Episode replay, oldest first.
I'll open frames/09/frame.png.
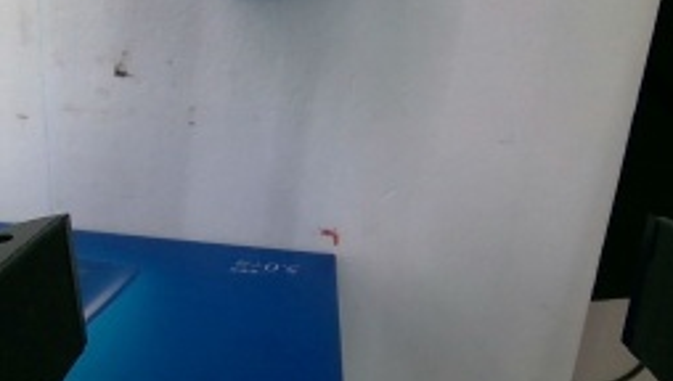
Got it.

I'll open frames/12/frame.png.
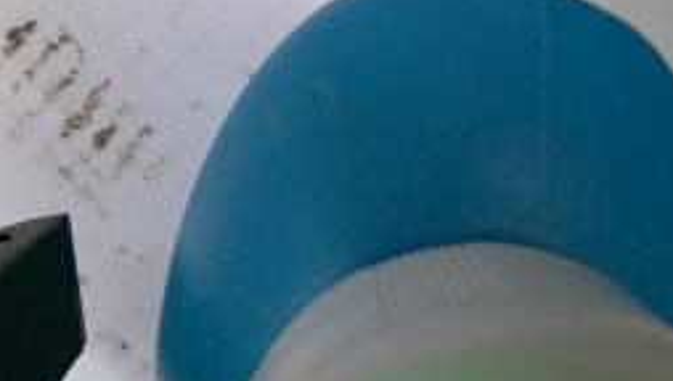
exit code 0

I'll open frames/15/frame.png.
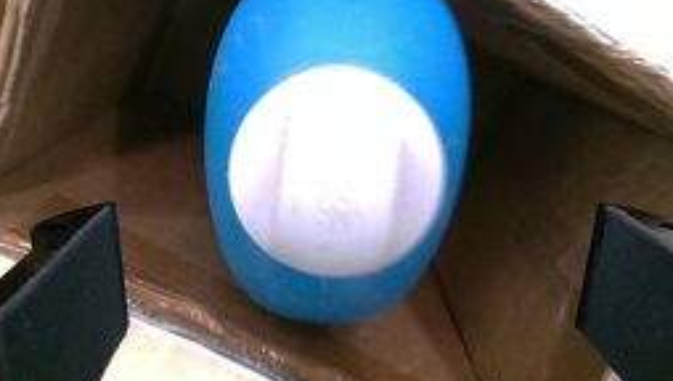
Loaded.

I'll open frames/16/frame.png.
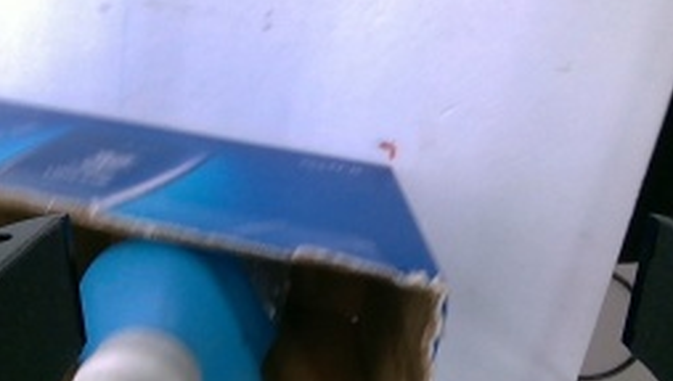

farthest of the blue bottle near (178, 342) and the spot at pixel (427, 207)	The spot at pixel (427, 207)
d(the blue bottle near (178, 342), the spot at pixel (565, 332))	27.3 cm
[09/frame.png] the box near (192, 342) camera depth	19.9 cm
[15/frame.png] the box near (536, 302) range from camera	17.0 cm
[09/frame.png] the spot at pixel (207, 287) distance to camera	24.8 cm
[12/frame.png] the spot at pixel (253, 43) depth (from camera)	20.4 cm
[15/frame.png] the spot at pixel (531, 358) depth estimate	15.8 cm
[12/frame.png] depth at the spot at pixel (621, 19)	20.8 cm
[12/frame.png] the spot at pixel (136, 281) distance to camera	22.1 cm
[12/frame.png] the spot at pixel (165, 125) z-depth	20.8 cm
